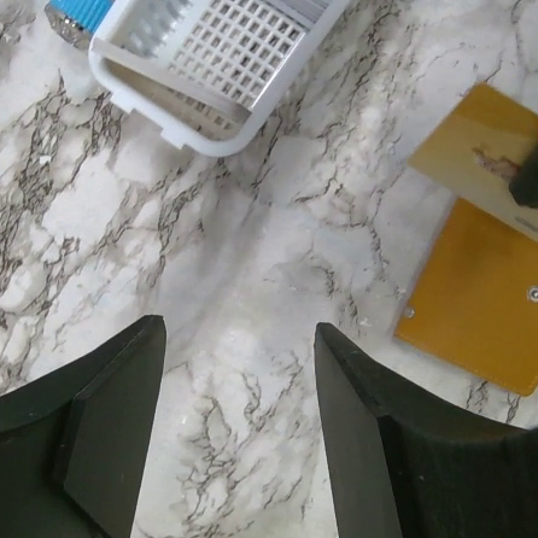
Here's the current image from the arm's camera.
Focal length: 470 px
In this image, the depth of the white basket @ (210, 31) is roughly 29.0 centimetres.
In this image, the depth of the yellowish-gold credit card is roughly 18.5 centimetres.
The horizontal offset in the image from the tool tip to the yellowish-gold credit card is 9.6 centimetres to the right.
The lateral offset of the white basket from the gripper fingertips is 2.1 centimetres to the left.
